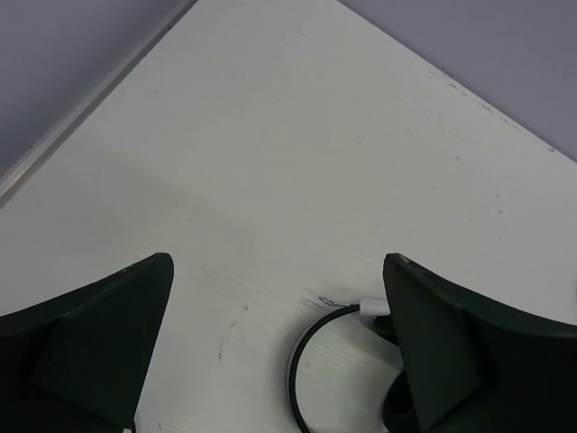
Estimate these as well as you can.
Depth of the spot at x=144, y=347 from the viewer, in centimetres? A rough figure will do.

12cm

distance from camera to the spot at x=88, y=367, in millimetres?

89mm

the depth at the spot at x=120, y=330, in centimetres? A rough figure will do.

11cm

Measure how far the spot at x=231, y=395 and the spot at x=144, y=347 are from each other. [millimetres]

266mm

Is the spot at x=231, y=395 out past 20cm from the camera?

Yep

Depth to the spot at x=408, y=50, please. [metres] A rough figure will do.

0.58m

